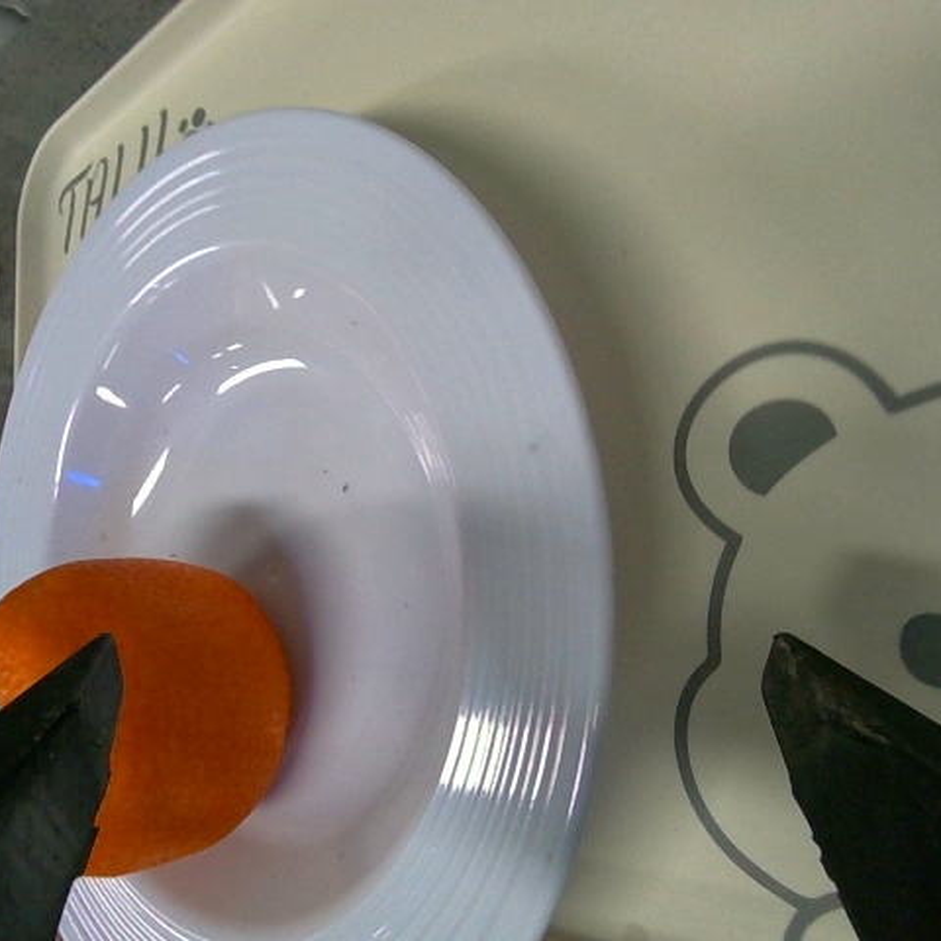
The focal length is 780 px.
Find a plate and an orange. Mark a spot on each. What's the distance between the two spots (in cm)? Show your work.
Plate: at (297, 381), depth ≈ 19.9 cm
Orange: at (206, 700), depth ≈ 16.2 cm
Offset across the image ≈ 7.3 cm
Depth offset = 19.9 - 16.2 = 3.7 cm
Straight-line distance = sqrt(offset across the image^2 + depth offset^2) = sqrt(7.3^2 + 3.7^2) = 8.2 cm
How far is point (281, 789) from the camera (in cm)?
18.9
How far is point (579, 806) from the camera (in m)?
0.11
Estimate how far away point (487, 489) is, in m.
0.13
